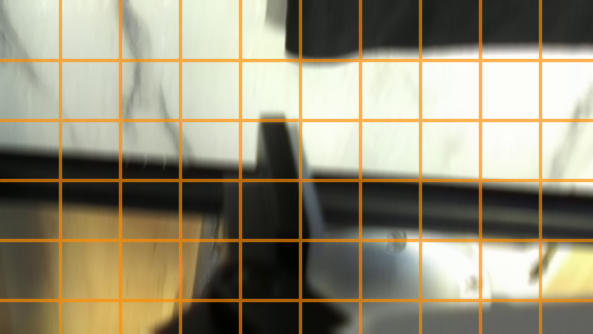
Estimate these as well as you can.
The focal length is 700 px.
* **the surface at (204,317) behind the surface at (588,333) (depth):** 0.9 in
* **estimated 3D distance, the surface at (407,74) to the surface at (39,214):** 7.5 in
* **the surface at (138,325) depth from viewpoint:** 16.5 in
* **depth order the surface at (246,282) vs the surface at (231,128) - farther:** the surface at (231,128)
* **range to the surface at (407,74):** 11.9 in
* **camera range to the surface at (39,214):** 13.8 in
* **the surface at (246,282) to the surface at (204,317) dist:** 0.3 in
